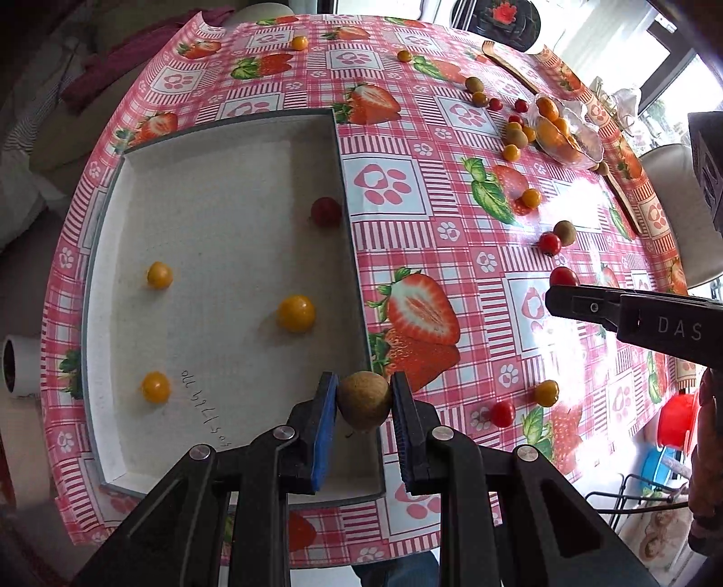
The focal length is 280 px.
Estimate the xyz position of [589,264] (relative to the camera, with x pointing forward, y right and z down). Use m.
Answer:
(0.237, 0.255, -0.049)

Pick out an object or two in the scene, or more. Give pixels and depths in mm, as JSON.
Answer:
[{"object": "grey tray", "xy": [347, 254], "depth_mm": 178}, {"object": "red tomato", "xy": [503, 413], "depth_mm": 176}, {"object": "brown kiwi", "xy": [363, 400], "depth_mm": 109}]

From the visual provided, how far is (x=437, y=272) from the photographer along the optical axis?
0.686 ft

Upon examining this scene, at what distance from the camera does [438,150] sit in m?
0.241

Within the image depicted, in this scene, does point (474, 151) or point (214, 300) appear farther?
point (474, 151)

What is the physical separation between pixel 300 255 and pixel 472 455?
0.169 meters

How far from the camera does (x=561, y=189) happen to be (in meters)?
0.259

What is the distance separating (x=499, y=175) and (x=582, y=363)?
0.210 m

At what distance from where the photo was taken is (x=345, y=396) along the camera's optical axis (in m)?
0.112

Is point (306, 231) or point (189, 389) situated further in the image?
point (306, 231)

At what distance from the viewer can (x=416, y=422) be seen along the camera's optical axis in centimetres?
8.2

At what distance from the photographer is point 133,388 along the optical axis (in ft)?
0.502

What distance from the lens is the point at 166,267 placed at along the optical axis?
0.542 feet

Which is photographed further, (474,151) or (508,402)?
(474,151)

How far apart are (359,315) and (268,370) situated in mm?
72

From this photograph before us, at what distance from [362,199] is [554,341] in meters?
0.210

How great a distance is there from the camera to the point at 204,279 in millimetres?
180

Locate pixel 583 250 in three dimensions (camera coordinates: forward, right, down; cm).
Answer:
(24.1, 25.0, -6.6)
